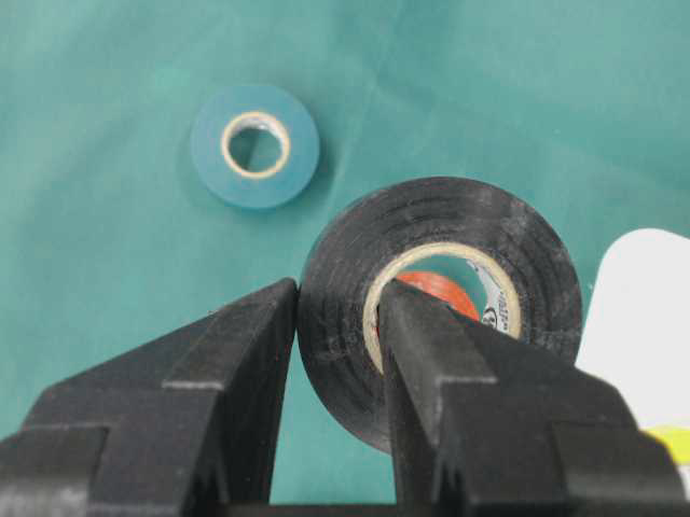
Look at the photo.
Of the point at x=441, y=424 and the point at x=343, y=450, which lies nearer to the camera?

point at x=441, y=424

Is the point at x=386, y=126 less than 0.2 m from the camera? Write 1 for yes and 0 for no.

0

the depth at the point at x=215, y=68? Use m. Just the number.

0.39

Looking at this photo, what's the depth of the point at x=598, y=295? Use m. Just the number.

0.38

What distance separates the point at x=70, y=70 from the point at x=343, y=450? Use m. Just the number.

0.26

How far off is the point at x=159, y=278 from whoever took this picture? Use m. Just the number.

0.38

At what distance from the camera does the point at x=70, y=70 appear? Use m. Just the number.

0.38

